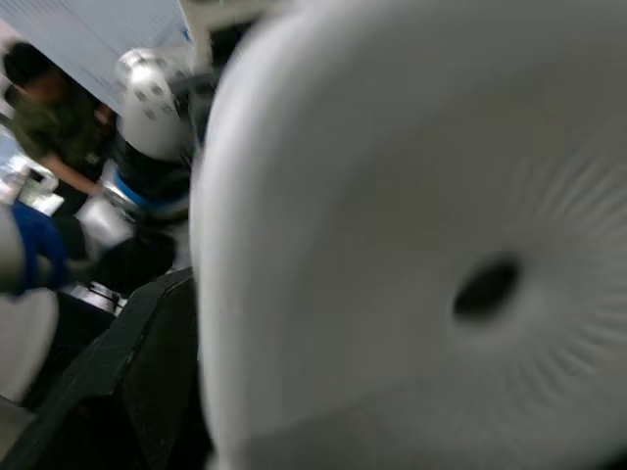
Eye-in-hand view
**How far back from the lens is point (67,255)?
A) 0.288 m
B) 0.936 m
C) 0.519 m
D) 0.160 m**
A

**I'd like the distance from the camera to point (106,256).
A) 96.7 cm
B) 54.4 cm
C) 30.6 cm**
C

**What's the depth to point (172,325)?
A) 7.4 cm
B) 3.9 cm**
A

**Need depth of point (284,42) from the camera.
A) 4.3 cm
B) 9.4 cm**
A

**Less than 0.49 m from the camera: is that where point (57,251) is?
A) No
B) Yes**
B

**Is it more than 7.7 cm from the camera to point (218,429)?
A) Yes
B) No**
B

